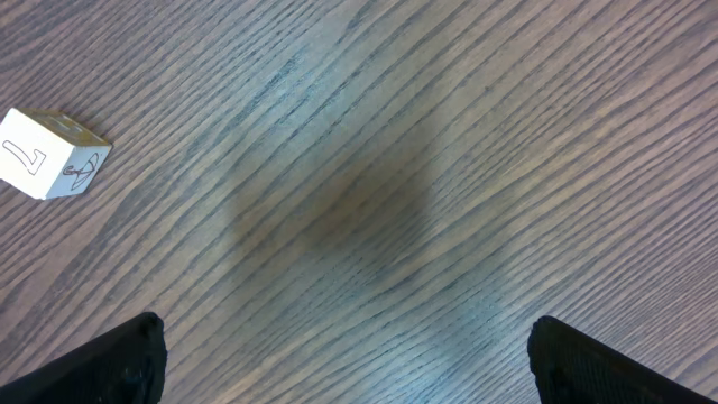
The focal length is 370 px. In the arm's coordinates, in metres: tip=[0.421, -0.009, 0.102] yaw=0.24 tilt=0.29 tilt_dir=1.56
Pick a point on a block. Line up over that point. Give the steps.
Block: pixel (53, 153)
Where the gripper would land: (341, 235)
Offset right in the picture ≈ -0.129 m
Offset up in the picture ≈ 0.045 m
Picture right, in the arm's axes = (cos(yaw), sin(yaw)) = (cos(0.24), sin(0.24)) = (0.971, 0.238)
Picture up, in the arm's axes = (-sin(yaw), cos(yaw)) = (-0.238, 0.971)
Move = offset right × picture right + offset up × picture up = -0.129 × (0.971, 0.238) + 0.045 × (-0.238, 0.971) = (-0.136, 0.013) m
New position = tip + move = (0.421, -0.009) + (-0.136, 0.013) = (0.285, 0.004) m
Length of the move = √((-0.136)² + 0.013²) = 0.137 m
Lined up already (within 0.02 m)? 0.137 ≥ 0.02, so no
